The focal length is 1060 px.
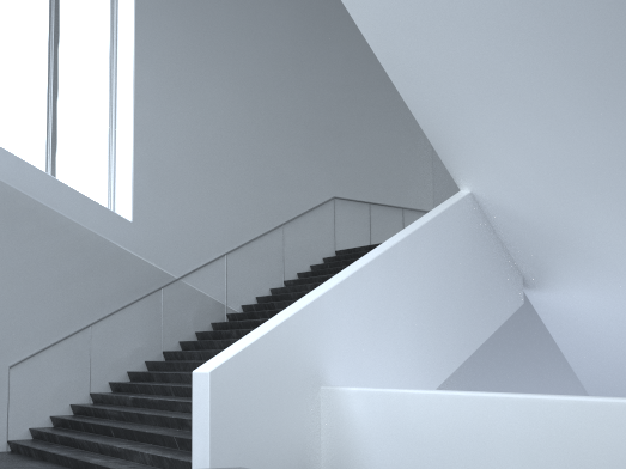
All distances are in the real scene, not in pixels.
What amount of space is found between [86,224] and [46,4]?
3889 mm

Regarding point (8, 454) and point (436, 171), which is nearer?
point (8, 454)

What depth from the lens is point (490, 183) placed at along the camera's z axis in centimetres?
1443

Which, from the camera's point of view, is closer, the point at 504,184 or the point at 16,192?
the point at 504,184

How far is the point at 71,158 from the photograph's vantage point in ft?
58.5

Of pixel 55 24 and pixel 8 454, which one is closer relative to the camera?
pixel 8 454

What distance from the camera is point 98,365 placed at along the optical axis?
17.2m

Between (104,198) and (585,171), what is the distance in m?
8.91

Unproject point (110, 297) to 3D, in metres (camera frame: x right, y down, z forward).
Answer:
(-3.36, 1.05, 17.46)

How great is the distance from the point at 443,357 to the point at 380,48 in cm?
406

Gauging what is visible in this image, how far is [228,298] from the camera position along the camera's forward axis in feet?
63.7

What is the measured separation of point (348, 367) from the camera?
39.8 ft

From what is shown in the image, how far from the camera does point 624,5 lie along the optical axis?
9.60 m

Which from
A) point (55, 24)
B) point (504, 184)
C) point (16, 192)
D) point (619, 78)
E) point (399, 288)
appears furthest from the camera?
point (55, 24)

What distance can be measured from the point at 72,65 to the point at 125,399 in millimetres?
6022

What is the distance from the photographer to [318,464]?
37.7 ft

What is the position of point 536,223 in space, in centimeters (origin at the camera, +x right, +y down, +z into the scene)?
(296, -16, 1445)

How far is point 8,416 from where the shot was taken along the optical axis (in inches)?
624

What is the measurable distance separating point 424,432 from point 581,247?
5.06 metres

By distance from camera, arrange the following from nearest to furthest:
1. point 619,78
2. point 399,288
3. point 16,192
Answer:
point 619,78 < point 399,288 < point 16,192

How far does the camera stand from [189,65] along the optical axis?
19200 millimetres

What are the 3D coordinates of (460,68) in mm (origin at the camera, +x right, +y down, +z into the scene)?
(1694, -1924, 12450)

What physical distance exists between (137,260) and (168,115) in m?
2.71
